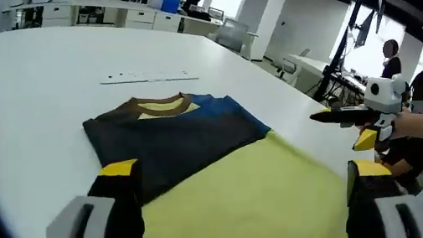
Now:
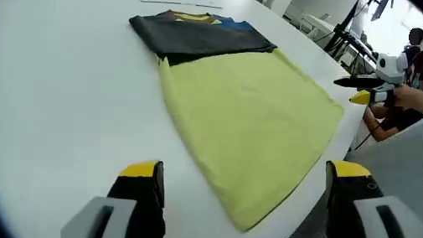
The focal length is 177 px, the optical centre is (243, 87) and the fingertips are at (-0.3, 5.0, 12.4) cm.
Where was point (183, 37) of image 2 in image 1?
[151, 154]
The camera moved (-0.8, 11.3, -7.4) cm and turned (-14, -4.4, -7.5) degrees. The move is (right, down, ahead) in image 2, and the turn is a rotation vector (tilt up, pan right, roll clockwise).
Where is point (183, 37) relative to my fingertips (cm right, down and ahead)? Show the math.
Same point in image 1: (151, 154)
Lens distortion: too large to triangulate
Estimated depth: about 30.7 cm
Right of the camera: about -11.2 cm
Down from the camera: about -9.4 cm
Offset = (right, down, depth) - fingertips = (-11.2, -9.4, 30.7) - (-0.3, 5.0, 12.4) = (-10.9, -14.4, 18.3) cm
Is that point where the fingertips would close? no
